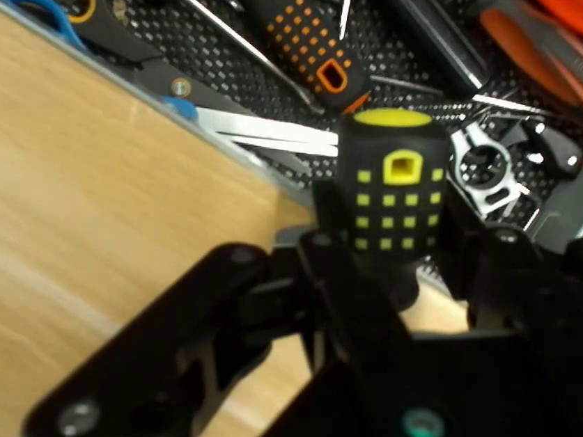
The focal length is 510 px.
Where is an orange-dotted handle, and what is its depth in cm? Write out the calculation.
Pixel: (299, 30)
Edges: (272, 42), (314, 8)
Span in the image = √((314 - 272)² + (42 - 8)²) = 54 px
Physical span ≈ 3.5 cm
Depth = focal length · physical span / span in the image = 510 · 3.5 / 54 = 33.1 cm
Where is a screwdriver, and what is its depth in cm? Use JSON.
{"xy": [395, 186], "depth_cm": 14.7}
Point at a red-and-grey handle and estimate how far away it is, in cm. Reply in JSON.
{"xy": [560, 68], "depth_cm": 32.7}
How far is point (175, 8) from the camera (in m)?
0.335
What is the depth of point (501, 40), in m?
0.336
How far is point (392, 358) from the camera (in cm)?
7.9
